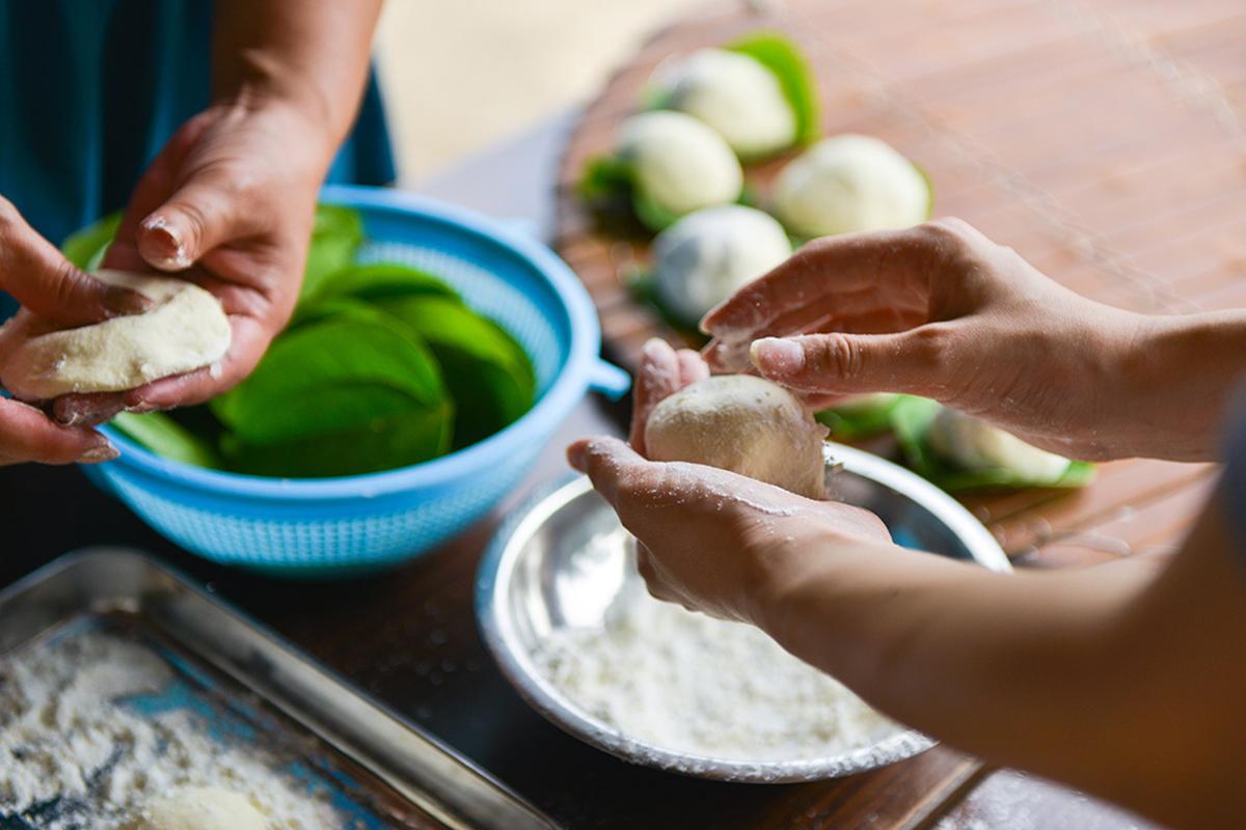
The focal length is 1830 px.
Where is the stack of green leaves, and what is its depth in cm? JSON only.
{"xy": [349, 374], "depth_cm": 81.1}
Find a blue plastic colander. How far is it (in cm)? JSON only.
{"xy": [399, 493], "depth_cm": 75.4}
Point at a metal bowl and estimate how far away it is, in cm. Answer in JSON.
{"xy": [592, 578], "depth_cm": 80.6}
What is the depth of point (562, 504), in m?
0.806
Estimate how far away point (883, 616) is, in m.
0.575
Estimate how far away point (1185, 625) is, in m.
0.523
